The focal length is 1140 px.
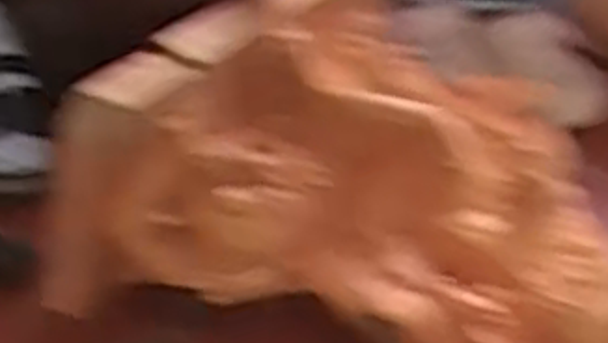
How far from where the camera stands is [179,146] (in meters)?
0.83

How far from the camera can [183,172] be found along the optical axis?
842 millimetres

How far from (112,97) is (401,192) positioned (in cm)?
24.5

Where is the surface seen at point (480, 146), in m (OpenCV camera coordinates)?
(0.143, -0.020, 0.949)

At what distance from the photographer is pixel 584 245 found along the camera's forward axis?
91.9cm

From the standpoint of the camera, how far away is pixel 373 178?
0.91m

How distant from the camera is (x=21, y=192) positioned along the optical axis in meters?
1.02

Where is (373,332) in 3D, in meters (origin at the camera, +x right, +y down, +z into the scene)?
(0.053, 0.124, 0.873)

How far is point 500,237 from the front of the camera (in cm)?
91.7

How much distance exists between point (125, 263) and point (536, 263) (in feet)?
1.06

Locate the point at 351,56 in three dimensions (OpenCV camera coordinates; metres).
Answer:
(0.039, -0.096, 0.977)

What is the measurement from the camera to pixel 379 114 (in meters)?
0.91

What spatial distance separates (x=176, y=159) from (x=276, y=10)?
18.5 centimetres

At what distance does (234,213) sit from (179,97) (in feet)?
0.32

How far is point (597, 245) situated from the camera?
0.93 meters

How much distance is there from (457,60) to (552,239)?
1.295ft

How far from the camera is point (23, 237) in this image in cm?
96.6

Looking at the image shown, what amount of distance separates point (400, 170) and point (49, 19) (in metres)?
0.40
